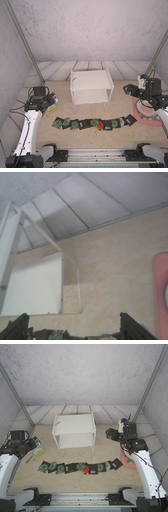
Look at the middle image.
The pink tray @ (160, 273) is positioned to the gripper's right.
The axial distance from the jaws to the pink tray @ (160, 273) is 212mm.
